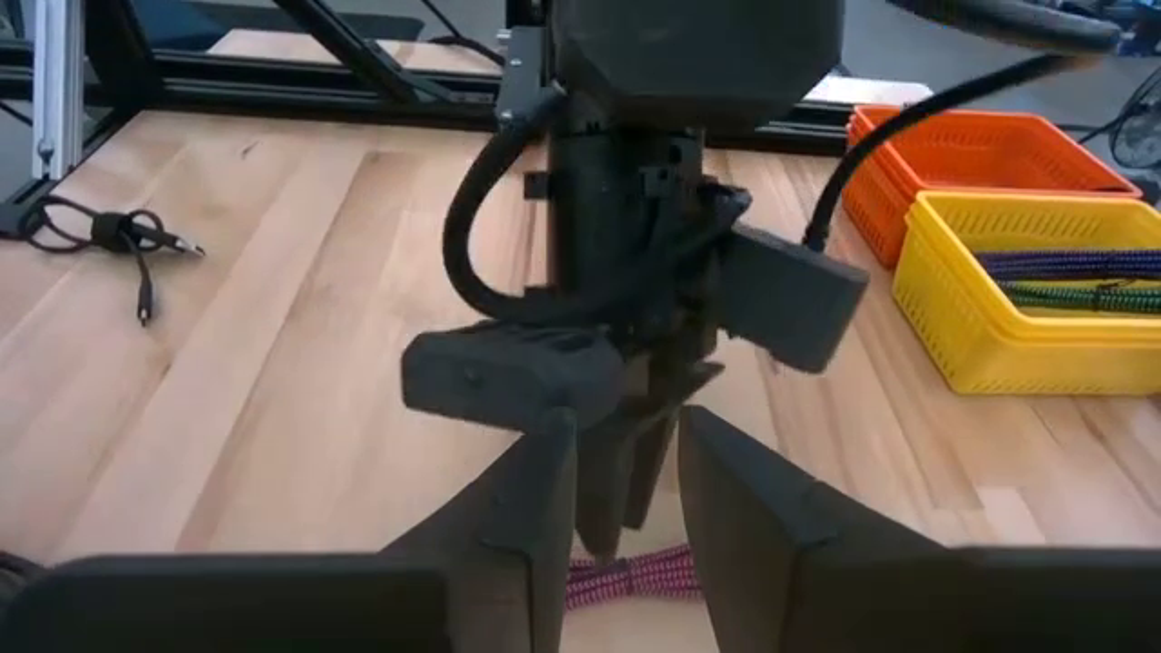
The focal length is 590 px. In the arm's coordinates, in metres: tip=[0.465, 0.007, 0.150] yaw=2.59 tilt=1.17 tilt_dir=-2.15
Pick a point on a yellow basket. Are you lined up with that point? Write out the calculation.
Yellow basket: at (1005, 352)
Spot straight below the gripper: below the image
Error right in the image ~ 0.216 m
Error up in the image ~ 0.141 m
Image right, in the arm's axes = (cos(yaw), sin(yaw)) = (cos(2.59), sin(2.59)) = (-0.852, 0.524)
Image up, in the arm's axes = (-sin(yaw), cos(yaw)) = (-0.524, -0.852)
Move = error right * image right + error up * image up = 0.216 * (-0.852, 0.524) + 0.141 * (-0.524, -0.852) = (-0.258, -0.007) m
New position = tip + move = (0.465, 0.007) + (-0.258, -0.007) = (0.207, 0.000) m
Distance to move = sqrt((-0.258)**2 + (-0.007)**2) = 0.258 m
Lined up (within 0.02 m)? 0.258 >= 0.02, so no
